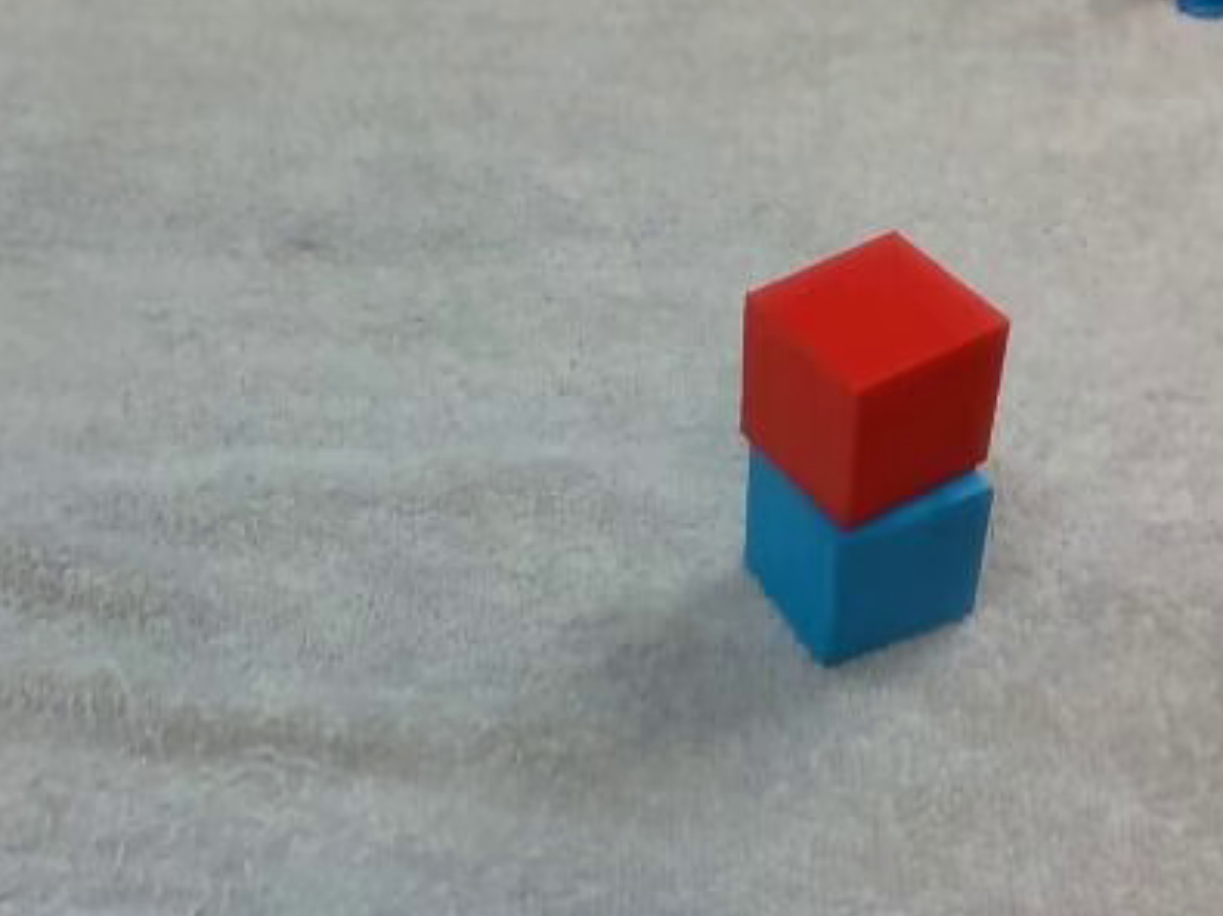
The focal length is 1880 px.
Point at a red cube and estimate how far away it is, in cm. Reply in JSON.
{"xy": [871, 351], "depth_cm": 38.0}
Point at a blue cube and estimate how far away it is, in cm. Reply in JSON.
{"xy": [893, 580], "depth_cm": 41.2}
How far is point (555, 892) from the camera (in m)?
0.385
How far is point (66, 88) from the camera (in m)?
0.592
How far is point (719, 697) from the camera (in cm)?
41.9
